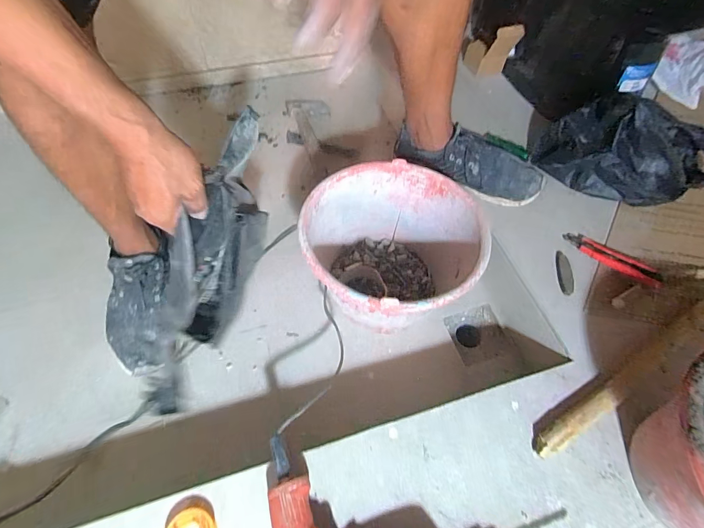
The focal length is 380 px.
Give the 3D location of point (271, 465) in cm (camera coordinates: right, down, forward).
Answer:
(-9.7, 24.3, 45.7)

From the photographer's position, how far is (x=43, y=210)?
2.658ft

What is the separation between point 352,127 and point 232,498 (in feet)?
2.973

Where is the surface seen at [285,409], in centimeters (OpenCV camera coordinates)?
(-10.7, 23.4, 61.0)

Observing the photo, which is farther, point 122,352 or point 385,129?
point 385,129

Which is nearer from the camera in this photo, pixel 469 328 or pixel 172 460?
pixel 172 460

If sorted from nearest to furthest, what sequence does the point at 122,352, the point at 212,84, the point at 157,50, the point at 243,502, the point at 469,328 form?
the point at 243,502, the point at 122,352, the point at 469,328, the point at 157,50, the point at 212,84

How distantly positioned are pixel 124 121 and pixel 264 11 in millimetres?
839

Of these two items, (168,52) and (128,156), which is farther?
(168,52)

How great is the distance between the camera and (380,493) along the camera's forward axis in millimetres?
455

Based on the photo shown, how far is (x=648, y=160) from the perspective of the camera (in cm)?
67.8

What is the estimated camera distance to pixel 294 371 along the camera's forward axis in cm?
64.9

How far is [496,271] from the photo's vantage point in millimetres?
712

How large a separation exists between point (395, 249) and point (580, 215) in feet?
1.183

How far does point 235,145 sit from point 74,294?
48.5cm

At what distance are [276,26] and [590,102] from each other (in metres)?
0.789

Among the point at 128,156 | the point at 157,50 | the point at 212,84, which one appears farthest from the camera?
the point at 212,84

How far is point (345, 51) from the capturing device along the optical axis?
33.8 centimetres

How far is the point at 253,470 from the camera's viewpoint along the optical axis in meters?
0.458

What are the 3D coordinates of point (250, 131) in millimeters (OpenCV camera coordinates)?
(-137, -179, 512)

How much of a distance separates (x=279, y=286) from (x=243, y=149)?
0.315m

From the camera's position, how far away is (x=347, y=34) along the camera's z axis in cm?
33.1

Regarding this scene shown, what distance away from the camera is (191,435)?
57.6 cm
